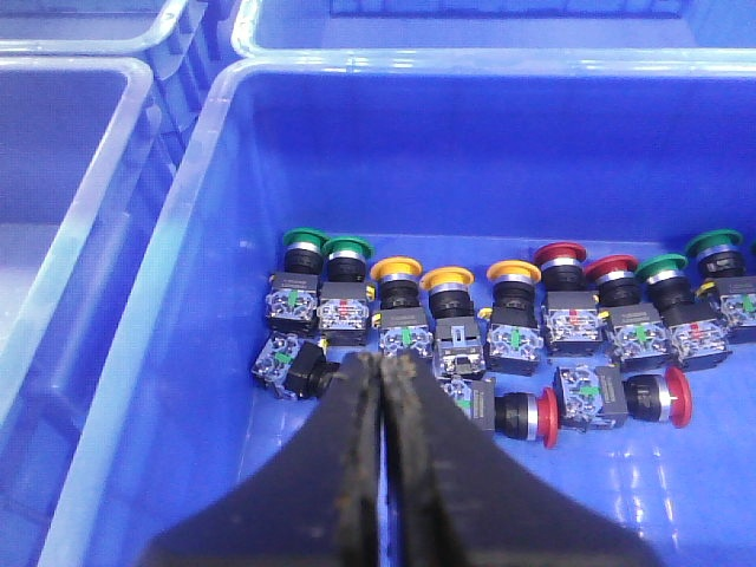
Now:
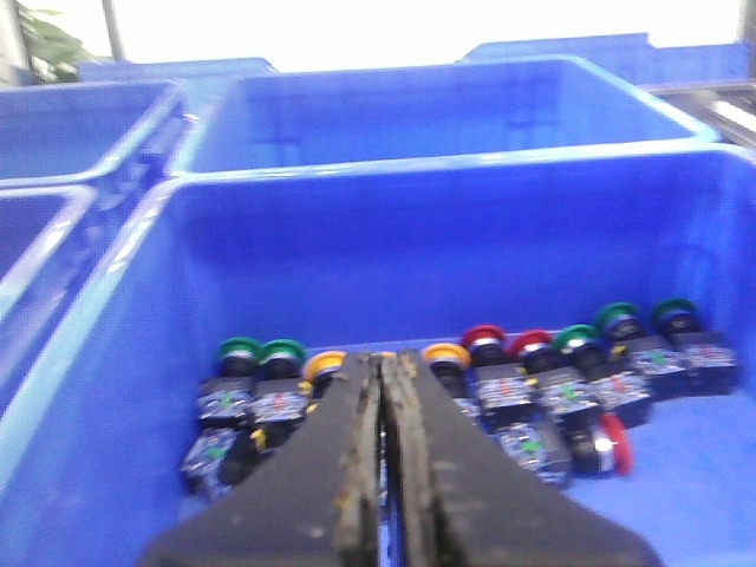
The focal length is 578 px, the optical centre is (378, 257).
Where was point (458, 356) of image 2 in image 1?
[530, 275]
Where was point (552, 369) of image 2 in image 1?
[629, 304]
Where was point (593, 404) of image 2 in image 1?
[665, 351]
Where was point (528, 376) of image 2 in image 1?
[602, 309]
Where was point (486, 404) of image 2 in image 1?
[550, 337]
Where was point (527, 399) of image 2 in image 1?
[595, 336]
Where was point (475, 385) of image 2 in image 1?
[543, 313]
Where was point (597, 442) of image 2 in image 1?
[659, 394]
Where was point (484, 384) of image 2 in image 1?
[553, 313]
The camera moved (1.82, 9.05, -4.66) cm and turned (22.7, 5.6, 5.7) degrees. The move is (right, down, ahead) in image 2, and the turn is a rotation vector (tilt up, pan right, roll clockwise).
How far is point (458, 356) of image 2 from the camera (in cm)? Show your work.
Match in image 1: (530, 275)
Lens distortion: small
Without the rotation = (530, 275) rotated by (-22.7, -5.6, -5.7) degrees = (494, 502)
Shift in y = 502 - 356 = 146 px
Pixels from centre = 502 - 257 = 245 px
Depth = (focal length * move down - pixels from centre * move ahead) / shift = (578 * 9.05 - 245 * (-4.66)) / 146 = (5230.9 - (-1141.7)) / 146 = 6372.6 / 146 = 43.6 cm
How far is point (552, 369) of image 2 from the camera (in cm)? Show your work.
Match in image 1: (629, 304)
Lens distortion: small
Without the rotation = (629, 304) rotated by (-22.7, -5.6, -5.7) degrees = (603, 523)
Shift in y = 523 - 369 = 154 px
Pixels from centre = 523 - 257 = 266 px
Depth = (focal length * move down - pixels from centre * move ahead) / shift = (578 * 9.05 - 266 * (-4.66)) / 154 = (5230.9 - (-1239.56)) / 154 = 6470.46 / 154 = 42.0 cm
